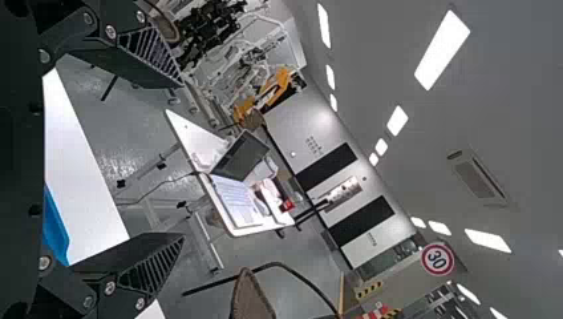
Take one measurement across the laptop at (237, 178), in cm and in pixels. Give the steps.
Actual span ≈ 34.8 cm
Edges: (233, 221), (242, 134)
Apparent span = √((242 - 233)² + (221 - 134)²) = 87 px
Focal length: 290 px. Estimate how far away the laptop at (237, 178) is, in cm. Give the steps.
Depth = focal length × actual span / apparent span = 290 × 34.8 / 87 = 116.0 cm
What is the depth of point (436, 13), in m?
2.70
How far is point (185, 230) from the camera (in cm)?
211.7
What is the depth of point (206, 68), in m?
5.20
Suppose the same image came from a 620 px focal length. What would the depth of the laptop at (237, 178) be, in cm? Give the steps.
Depth = focal length × actual span / apparent span = 620 × 34.8 / 87 = 248.0 cm
